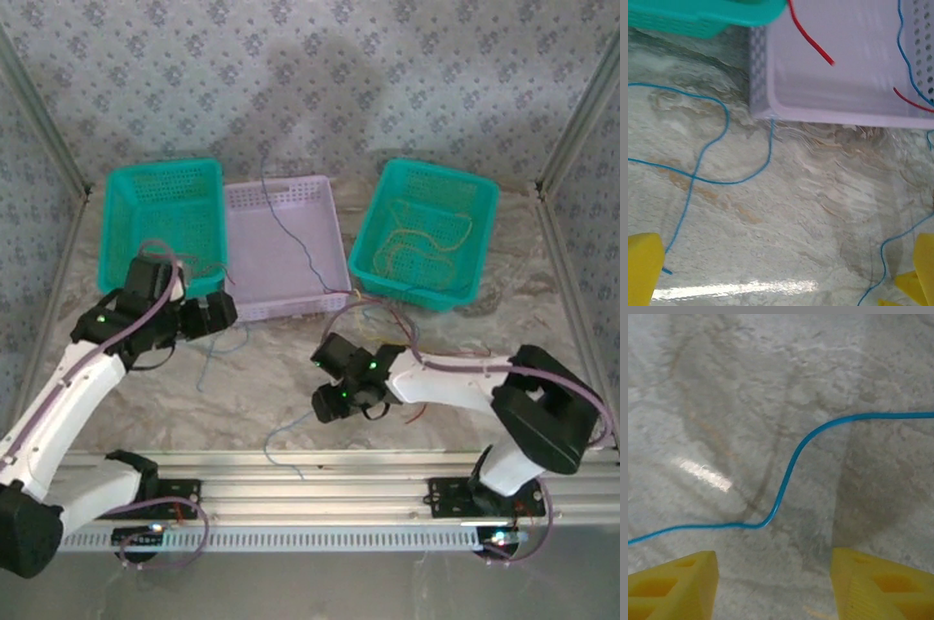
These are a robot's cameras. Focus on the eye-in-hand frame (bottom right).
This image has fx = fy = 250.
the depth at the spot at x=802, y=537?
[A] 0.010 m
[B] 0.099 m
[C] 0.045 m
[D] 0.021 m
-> [B]
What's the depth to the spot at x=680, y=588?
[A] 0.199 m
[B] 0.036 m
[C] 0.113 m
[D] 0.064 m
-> [D]
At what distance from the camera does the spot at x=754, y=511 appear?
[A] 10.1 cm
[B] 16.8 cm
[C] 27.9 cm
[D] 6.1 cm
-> [A]
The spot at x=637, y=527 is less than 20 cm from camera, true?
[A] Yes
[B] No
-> [A]
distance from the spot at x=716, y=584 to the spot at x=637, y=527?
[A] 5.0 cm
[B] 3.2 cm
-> [A]
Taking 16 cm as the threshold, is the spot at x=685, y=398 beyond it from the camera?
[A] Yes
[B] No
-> [B]
